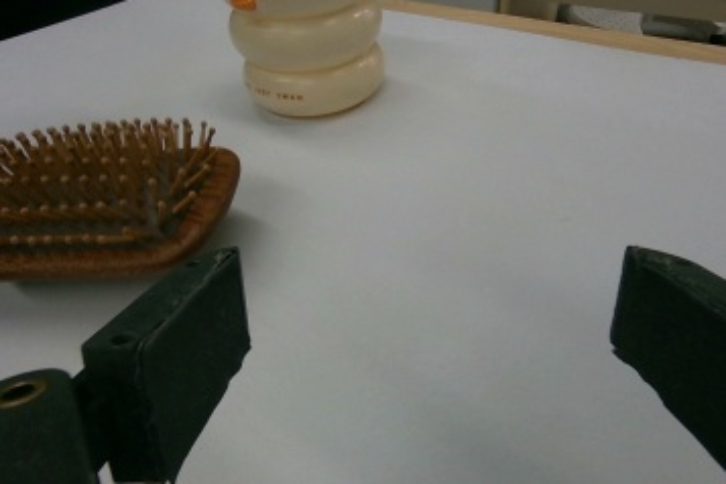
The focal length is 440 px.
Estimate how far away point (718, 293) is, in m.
0.07
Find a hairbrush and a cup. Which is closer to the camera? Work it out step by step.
Hairbrush: at (92, 210), depth ≈ 19.0 cm
Cup: at (308, 51), depth ≈ 27.0 cm
Comparison: 19.0 < 27.0
Closer to the camera: hairbrush
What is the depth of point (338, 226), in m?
0.23
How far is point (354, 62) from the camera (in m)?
0.29
